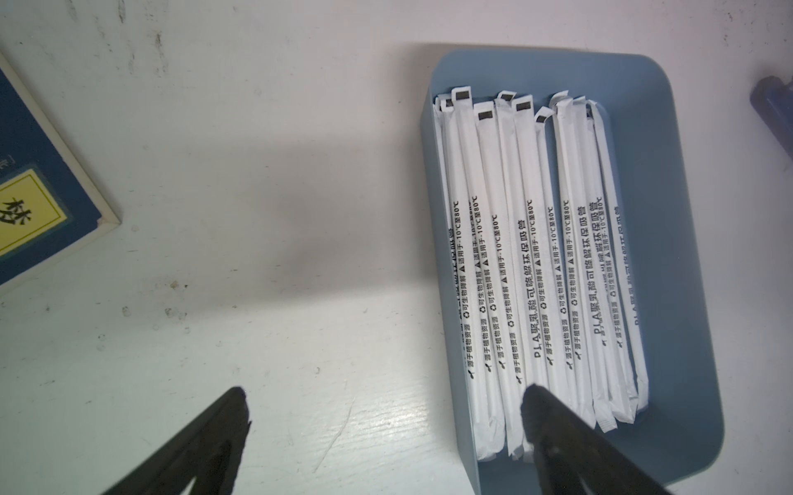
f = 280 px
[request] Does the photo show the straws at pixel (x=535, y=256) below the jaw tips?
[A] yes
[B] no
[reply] [B]
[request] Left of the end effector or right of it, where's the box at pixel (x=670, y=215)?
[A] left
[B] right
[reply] [B]
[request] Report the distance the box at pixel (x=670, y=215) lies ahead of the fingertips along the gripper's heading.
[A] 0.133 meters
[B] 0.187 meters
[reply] [A]
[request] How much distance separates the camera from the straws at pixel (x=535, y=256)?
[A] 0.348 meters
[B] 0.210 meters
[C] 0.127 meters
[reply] [B]
